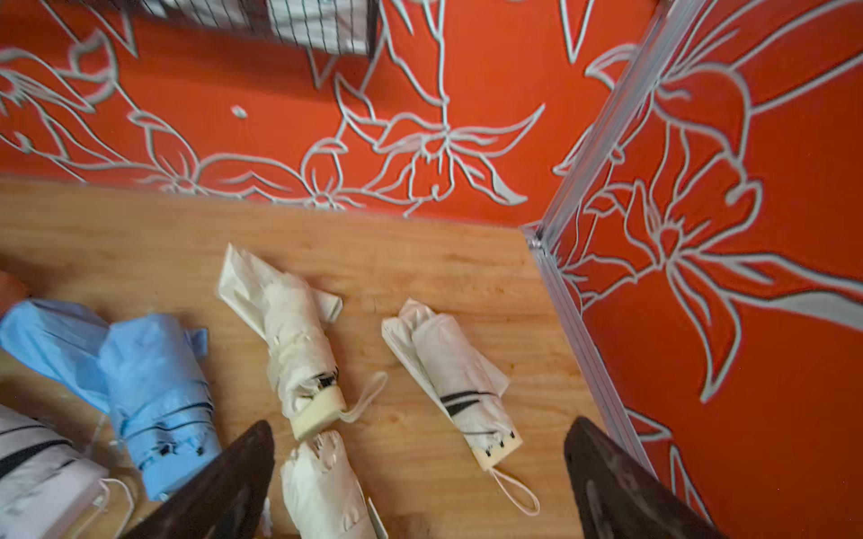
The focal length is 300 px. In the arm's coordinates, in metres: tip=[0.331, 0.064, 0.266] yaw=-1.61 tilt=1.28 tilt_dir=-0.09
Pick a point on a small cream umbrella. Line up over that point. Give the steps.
Small cream umbrella: pixel (461, 378)
Going straight down, the gripper lands: below the picture
Error right in the picture ≈ 0.076 m
Error up in the picture ≈ 0.129 m
Picture right, in the arm's axes = (cos(yaw), sin(yaw)) = (cos(-1.61), sin(-1.61)) = (-0.039, -0.999)
Picture up, in the arm's axes = (-sin(yaw), cos(yaw)) = (0.999, -0.039)
Move = error right × picture right + error up × picture up = 0.076 × (-0.039, -0.999) + 0.129 × (0.999, -0.039) = (0.126, -0.081) m
Target = tip + move = (0.331, 0.064) + (0.126, -0.081) = (0.457, -0.017) m
Distance to move = √(0.126² + (-0.081)²) = 0.150 m
Lined up already (within 0.02 m)? 0.150 ≥ 0.02, so no
